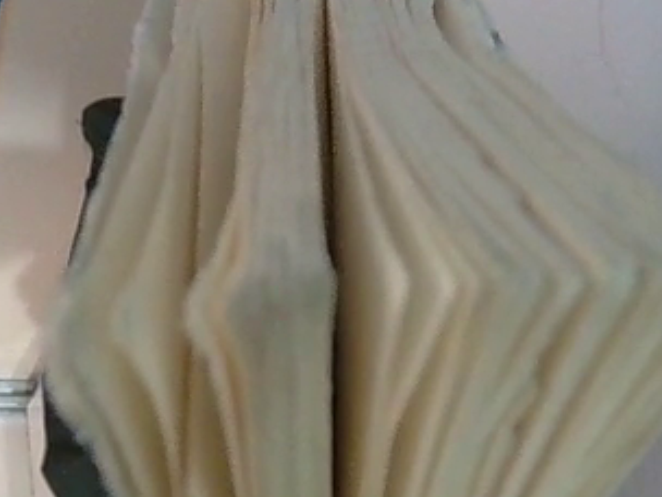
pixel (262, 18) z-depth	7 cm.
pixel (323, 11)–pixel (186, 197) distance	2 cm.
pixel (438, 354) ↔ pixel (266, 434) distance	1 cm.
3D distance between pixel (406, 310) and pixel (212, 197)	2 cm.
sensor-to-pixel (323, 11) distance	8 cm.
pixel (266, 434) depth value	5 cm.
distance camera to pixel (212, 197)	6 cm.
